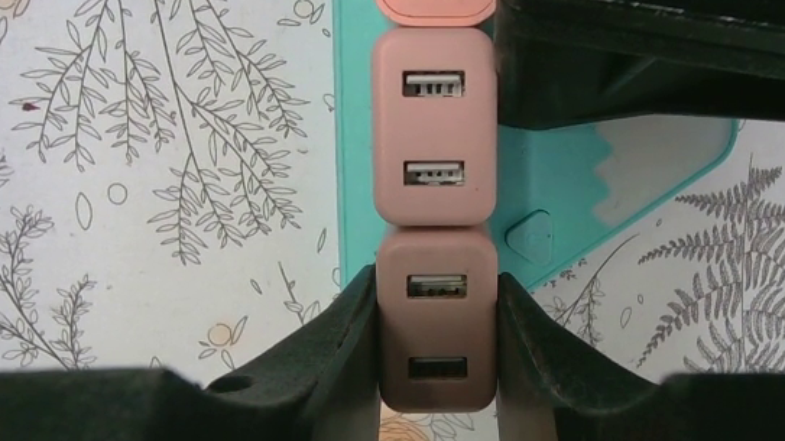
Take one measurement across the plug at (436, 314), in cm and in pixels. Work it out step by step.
Real size ≈ 3.9 cm
Endpoints: (436, 229), (436, 409)
Size in the image = 409 - 229 = 180 px
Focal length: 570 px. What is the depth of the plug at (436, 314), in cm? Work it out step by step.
Distance = focal length · real size / size in the image = 570 · 3.9 / 180 = 12.3 cm
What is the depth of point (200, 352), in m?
0.19
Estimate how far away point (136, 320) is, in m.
0.18
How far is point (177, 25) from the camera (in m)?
0.17
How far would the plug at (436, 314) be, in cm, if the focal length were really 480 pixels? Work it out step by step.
Distance = focal length · real size / size in the image = 480 · 3.9 / 180 = 10.4 cm
